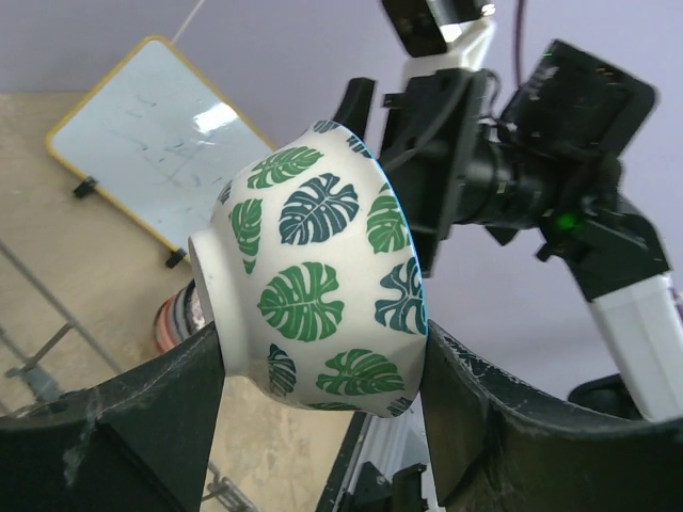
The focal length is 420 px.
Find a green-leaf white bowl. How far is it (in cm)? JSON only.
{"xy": [306, 269], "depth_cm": 12.2}
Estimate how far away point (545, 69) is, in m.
0.25
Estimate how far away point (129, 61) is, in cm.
54.0
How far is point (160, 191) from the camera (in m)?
0.58
